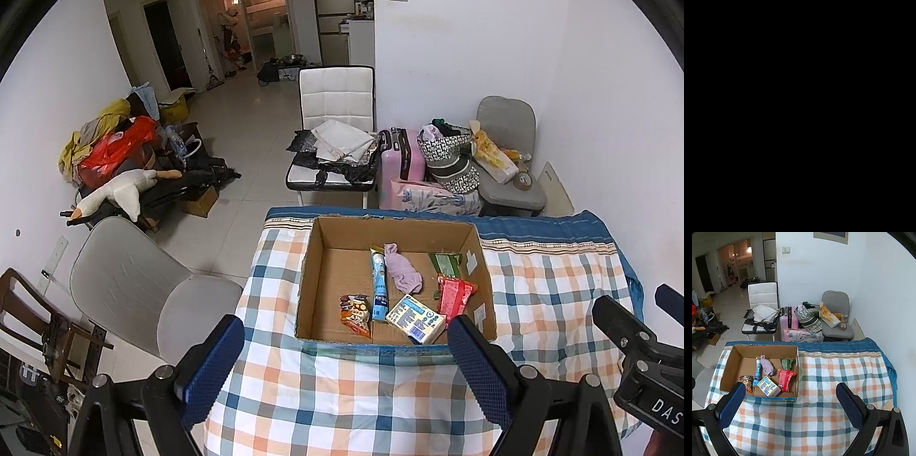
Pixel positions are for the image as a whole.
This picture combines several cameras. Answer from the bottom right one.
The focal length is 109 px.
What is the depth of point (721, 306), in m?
2.541
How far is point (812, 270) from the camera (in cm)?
98.5
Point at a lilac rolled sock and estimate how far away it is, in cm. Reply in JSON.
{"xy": [768, 366], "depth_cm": 52.8}
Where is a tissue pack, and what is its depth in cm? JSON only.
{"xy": [769, 387], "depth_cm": 43.7}
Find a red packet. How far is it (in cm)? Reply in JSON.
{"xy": [786, 379], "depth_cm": 46.3}
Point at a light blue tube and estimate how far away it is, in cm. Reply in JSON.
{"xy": [758, 373], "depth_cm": 51.8}
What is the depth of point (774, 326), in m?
1.201
